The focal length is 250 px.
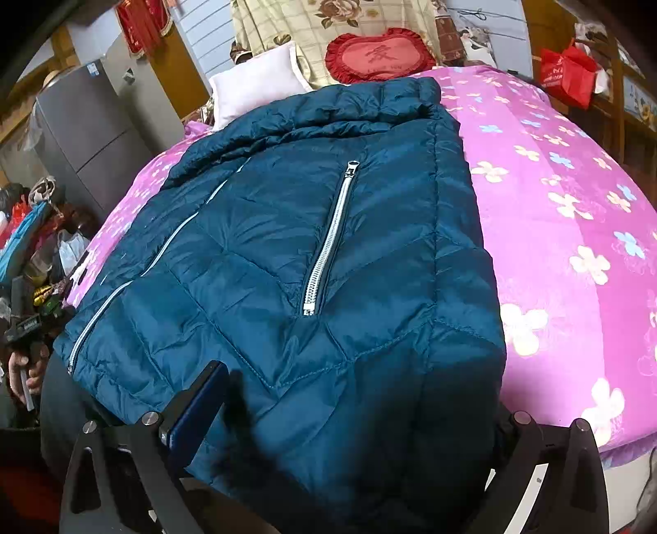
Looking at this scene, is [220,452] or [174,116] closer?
[220,452]

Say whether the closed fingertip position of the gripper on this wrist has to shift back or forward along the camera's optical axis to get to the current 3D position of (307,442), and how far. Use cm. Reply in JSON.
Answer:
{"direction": "back", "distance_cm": 3.7}

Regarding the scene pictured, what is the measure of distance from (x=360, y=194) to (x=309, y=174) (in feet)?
0.238

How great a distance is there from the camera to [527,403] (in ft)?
0.292

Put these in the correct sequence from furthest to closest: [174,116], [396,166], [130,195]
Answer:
1. [174,116]
2. [130,195]
3. [396,166]

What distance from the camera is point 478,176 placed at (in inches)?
7.70

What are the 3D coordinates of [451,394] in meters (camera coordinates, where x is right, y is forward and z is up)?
(0.044, 0.081, -0.038)

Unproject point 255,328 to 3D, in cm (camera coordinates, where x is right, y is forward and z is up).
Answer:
(-4.1, 13.3, -2.0)

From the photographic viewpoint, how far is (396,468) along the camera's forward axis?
75 mm

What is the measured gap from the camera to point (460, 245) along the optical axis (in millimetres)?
126

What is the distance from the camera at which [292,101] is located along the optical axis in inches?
12.26

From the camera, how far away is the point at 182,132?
1.331m

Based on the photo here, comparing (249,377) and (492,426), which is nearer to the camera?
(492,426)

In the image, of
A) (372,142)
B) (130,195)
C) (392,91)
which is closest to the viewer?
(372,142)

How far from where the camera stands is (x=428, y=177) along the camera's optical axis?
170 millimetres

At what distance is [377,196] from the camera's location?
6.90 inches

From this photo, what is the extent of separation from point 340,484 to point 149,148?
2.407 meters

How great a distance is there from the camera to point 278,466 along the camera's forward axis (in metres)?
0.088

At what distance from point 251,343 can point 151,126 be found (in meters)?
2.197

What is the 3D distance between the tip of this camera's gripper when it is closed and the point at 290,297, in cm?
4.3

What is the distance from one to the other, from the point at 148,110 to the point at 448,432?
2269 millimetres

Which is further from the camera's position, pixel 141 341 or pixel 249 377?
pixel 141 341

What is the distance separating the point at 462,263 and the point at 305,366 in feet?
0.308

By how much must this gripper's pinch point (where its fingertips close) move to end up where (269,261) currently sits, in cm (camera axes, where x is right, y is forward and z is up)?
(-4.2, 3.7, 5.7)

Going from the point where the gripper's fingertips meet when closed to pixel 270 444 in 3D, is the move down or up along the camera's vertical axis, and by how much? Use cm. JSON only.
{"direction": "down", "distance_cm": 3.0}

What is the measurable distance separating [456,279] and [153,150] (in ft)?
7.710

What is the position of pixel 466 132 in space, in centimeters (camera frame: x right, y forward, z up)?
(18.6, 26.0, 21.9)
